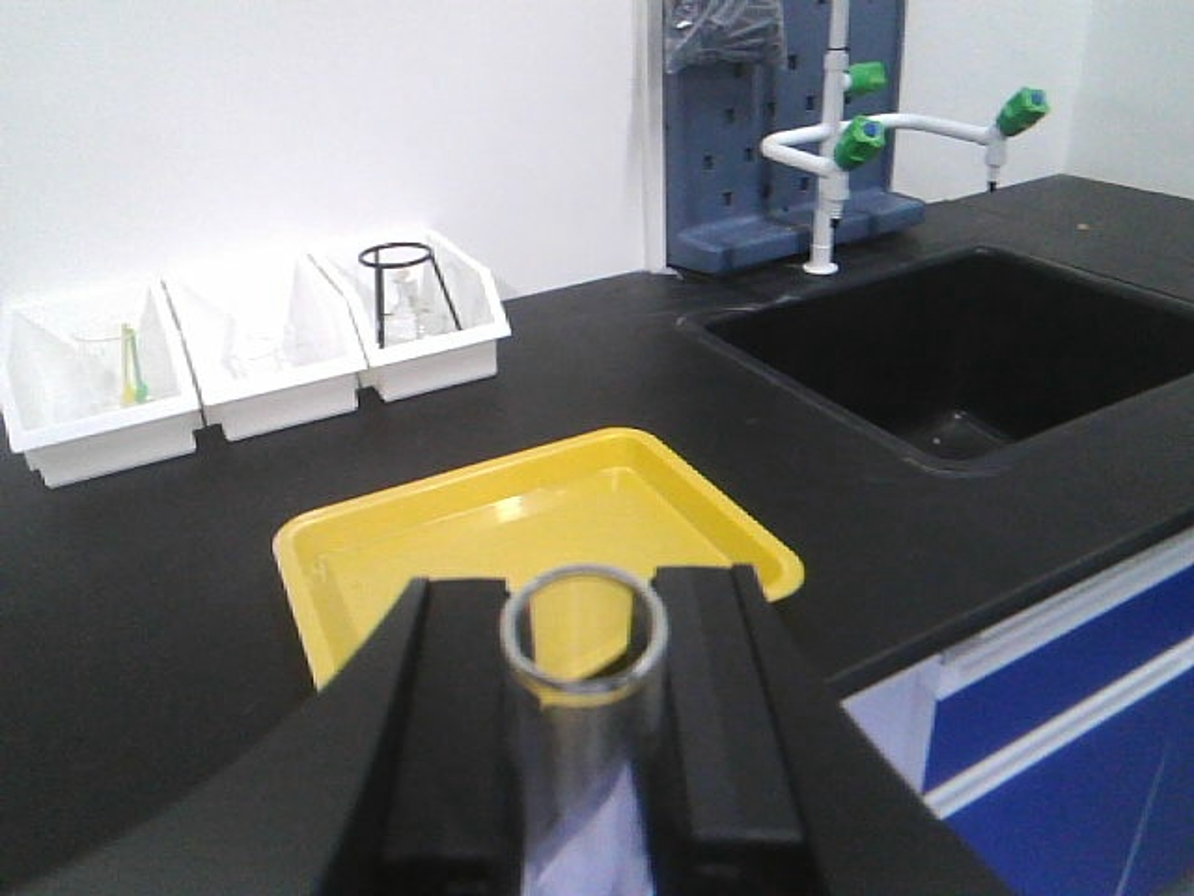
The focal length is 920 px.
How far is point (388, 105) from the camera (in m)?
1.052
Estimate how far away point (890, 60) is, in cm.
131.7
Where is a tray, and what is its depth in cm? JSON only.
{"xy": [607, 495], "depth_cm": 78.9}
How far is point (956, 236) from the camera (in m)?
1.351
